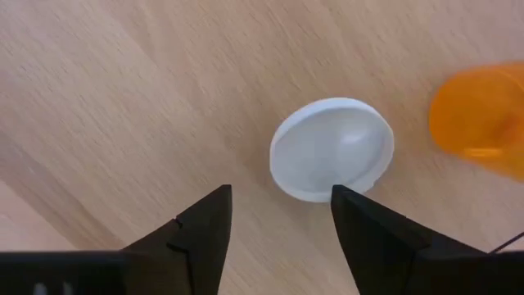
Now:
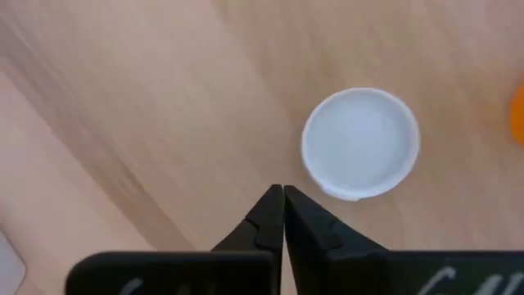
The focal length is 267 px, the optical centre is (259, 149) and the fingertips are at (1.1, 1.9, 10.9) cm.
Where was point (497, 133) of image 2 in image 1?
[422, 141]
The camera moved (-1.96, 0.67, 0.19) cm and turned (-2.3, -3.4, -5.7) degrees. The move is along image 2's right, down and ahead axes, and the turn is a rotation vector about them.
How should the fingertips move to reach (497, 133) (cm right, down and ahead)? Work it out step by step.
In image 1: (422, 141)
Lens distortion: small
Corrected for the turn = (422, 141) rotated by (2.3, 3.4, 5.7) degrees = (445, 147)
Disparity in x = 445 - 497 = -52 px
Pixels from centre = 445 - 259 = 186 px
Depth = (focal length * move right - pixels from centre * move ahead) / disparity = (267 * (-1.96) - 186 * 0.19) / (-52) = (-523.32 - 35.34) / (-52) = -558.66 / (-52) = 10.7 cm
Right of the camera: about 9.7 cm
Down from the camera: about -0.7 cm
Offset = (right, down, depth) - fingertips = (9.7, -0.7, 10.7) - (1.1, 1.9, 10.9) = (8.6, -2.6, -0.2) cm
Between the fingers? no
